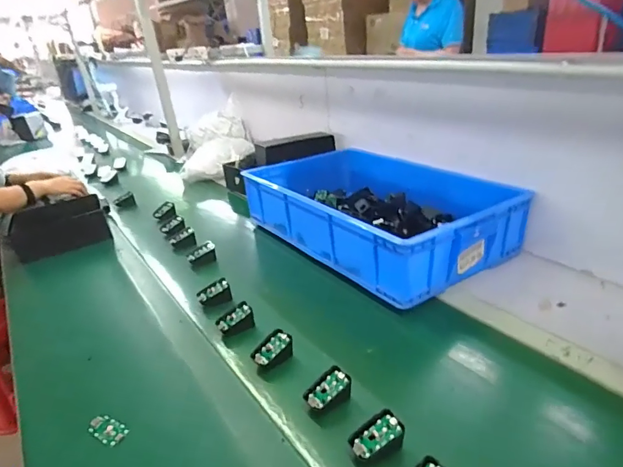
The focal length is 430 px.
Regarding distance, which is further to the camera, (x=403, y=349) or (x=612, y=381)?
(x=403, y=349)

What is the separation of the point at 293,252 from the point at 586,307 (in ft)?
2.221

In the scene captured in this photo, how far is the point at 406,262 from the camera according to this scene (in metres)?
0.748

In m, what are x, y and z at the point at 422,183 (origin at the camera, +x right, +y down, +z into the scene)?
(0.297, -0.131, 1.150)

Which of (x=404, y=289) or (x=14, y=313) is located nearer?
(x=404, y=289)

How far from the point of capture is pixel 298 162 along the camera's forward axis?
1.255 metres

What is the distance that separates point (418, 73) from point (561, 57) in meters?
0.400

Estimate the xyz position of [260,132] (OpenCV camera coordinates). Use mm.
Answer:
(-229, -449, 1997)

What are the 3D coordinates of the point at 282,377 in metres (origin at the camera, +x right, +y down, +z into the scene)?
(-0.047, 0.234, 0.684)

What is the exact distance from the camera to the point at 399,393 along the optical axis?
0.852 meters

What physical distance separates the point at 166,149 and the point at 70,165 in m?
0.430

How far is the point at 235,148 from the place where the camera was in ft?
5.759

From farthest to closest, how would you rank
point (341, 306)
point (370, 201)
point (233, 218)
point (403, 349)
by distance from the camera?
point (233, 218)
point (370, 201)
point (341, 306)
point (403, 349)

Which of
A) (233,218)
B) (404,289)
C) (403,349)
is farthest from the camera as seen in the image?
(233,218)

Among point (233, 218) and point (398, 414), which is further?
point (233, 218)

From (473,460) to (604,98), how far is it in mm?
663

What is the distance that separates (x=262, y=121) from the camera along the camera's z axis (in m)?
1.974

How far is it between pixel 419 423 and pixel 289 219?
1.829ft

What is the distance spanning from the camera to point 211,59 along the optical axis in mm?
2069

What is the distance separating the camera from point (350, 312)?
98.4cm

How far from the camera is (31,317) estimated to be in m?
0.941

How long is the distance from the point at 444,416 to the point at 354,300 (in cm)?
32.0

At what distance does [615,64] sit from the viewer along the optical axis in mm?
705
